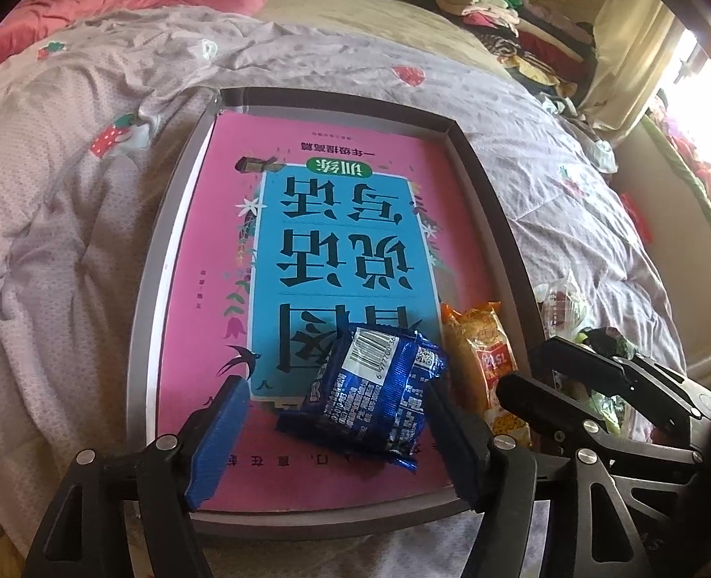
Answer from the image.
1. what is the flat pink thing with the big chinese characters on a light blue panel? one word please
book
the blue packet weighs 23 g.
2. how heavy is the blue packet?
it's 23 g
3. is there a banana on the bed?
no, there's no banana to be seen on the bed.
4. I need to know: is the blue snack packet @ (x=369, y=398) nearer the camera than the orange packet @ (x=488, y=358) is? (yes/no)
Yes.
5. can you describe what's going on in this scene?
a black gripper is reaching over a grey-rimmed tray on a bed with a pale, strawberry-patterned cover. in the tray there's a pink chinese book lying upside down to the camera, with a blue packet and an orange packet on top. a pile of folded clothes and a curtain are in the background.
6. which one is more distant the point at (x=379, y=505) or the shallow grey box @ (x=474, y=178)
The shallow grey box @ (x=474, y=178).
